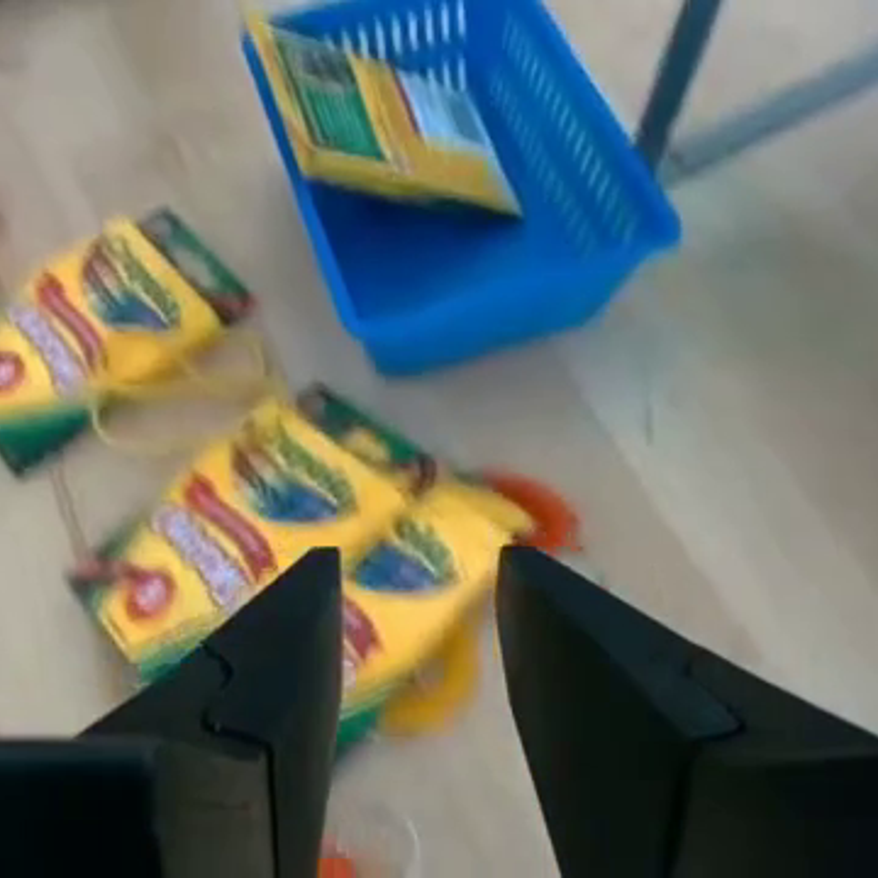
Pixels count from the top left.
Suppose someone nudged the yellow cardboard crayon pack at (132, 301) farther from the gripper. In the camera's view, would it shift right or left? left
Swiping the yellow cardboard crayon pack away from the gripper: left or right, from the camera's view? left
